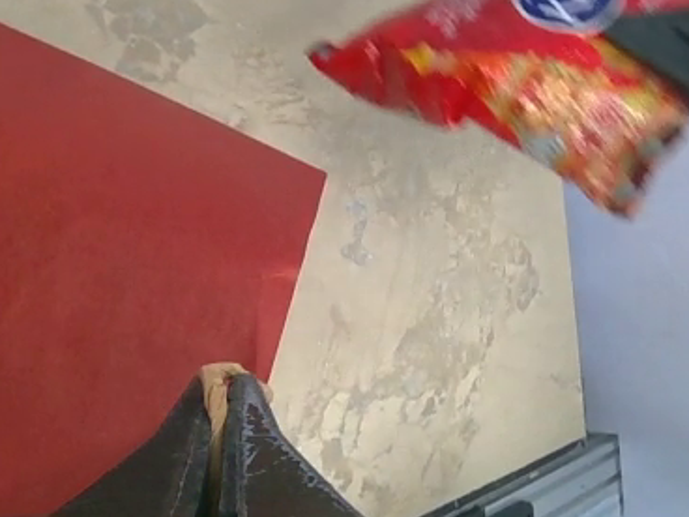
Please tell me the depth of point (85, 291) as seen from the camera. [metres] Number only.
0.436
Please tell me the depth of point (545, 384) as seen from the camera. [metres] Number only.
0.833
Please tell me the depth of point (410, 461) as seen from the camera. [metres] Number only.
0.670
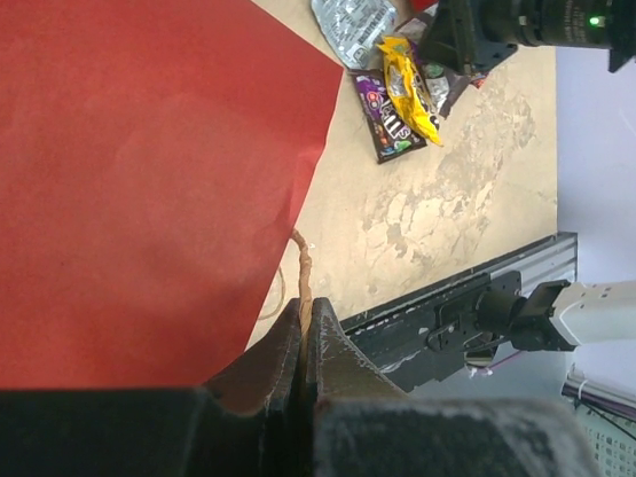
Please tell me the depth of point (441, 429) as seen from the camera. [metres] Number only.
0.031
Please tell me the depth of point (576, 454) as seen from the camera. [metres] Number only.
0.030
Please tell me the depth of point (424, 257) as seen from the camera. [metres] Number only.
0.594
